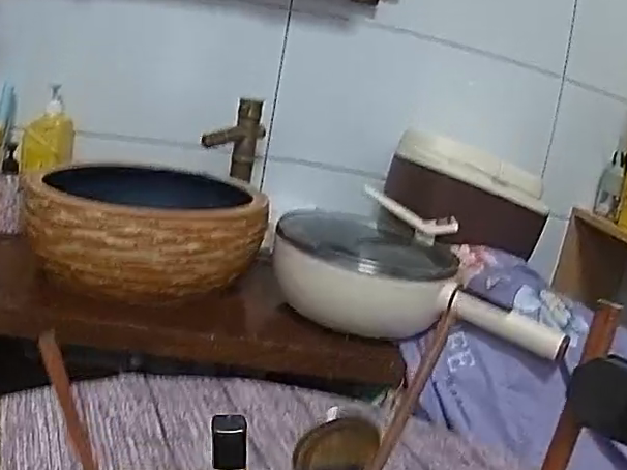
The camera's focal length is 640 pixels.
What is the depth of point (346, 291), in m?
0.844
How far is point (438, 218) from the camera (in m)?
0.997
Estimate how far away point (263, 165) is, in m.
1.213
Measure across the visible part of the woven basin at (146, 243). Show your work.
Actual span ≈ 36.5 cm
Edges: (19, 226), (264, 241)
Span in the image = sqrt((264 - 19)^2 + (241 - 226)^2) = 245 px
